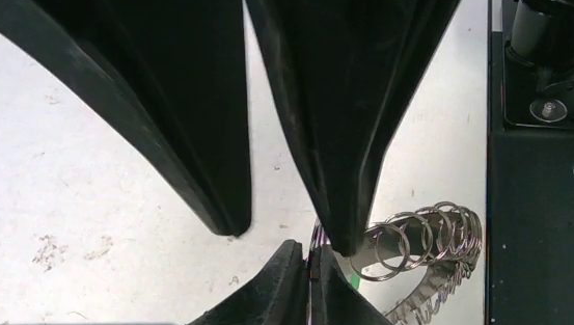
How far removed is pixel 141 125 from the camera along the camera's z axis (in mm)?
94

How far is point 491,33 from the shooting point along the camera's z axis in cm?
46.9

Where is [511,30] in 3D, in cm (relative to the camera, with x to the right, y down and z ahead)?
(23.2, -13.6, 45.5)

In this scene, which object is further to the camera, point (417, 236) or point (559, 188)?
point (559, 188)

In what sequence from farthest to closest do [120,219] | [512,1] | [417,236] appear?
[512,1], [120,219], [417,236]

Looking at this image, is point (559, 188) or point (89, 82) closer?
point (89, 82)

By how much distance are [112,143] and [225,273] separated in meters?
0.204

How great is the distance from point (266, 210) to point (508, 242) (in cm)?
18.9

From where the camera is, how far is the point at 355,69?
0.071 metres

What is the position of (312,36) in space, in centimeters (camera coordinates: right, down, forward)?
(0.4, -1.8, 6.8)

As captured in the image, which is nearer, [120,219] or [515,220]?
[515,220]

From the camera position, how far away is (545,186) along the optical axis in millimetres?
335

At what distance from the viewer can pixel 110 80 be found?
0.277 ft

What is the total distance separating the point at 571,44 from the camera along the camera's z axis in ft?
1.254

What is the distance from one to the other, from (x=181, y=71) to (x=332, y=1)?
0.043 m

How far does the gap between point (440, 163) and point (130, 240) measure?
0.267 meters

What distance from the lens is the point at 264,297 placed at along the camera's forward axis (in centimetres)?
9.3

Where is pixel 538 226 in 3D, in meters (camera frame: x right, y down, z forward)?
(0.186, 0.047, 0.314)

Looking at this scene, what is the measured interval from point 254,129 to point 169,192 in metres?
0.099

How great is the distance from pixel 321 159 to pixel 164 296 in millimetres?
286

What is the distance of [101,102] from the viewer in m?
0.092

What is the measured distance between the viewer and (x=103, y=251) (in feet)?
1.238

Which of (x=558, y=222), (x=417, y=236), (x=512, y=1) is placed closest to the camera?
(x=417, y=236)
